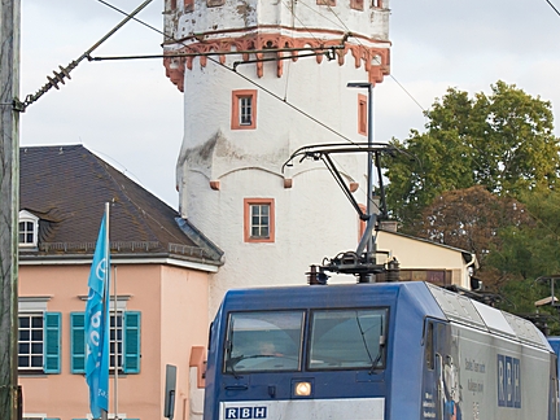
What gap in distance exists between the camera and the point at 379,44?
5845 centimetres

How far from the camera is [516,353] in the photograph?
2849 cm

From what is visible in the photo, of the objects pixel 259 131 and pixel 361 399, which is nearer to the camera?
pixel 361 399

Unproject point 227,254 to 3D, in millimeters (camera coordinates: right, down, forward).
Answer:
(-1655, 1409, 56501)

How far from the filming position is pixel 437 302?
73.8ft

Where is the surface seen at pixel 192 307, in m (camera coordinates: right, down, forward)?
(-2.68, 3.00, 54.90)

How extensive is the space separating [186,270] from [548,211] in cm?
2965

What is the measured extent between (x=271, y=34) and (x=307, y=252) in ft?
22.7

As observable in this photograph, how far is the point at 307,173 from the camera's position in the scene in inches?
2237

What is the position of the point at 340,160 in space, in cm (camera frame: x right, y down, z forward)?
(198, -164, 5894)

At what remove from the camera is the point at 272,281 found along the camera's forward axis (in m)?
54.9

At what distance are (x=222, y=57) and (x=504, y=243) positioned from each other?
83.7 ft

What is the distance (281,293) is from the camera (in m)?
21.8

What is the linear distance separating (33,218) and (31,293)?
2.22m

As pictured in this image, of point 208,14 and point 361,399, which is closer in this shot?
point 361,399

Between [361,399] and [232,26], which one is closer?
[361,399]

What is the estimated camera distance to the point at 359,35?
57733 mm

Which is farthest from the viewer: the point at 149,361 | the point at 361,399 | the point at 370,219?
the point at 149,361

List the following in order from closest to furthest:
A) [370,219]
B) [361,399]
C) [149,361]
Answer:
[361,399], [370,219], [149,361]

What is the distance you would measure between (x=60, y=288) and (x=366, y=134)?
12.9 meters

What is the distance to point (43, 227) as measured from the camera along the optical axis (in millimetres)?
52994

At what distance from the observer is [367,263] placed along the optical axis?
26.4m

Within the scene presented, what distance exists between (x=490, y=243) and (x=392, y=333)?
59047 mm
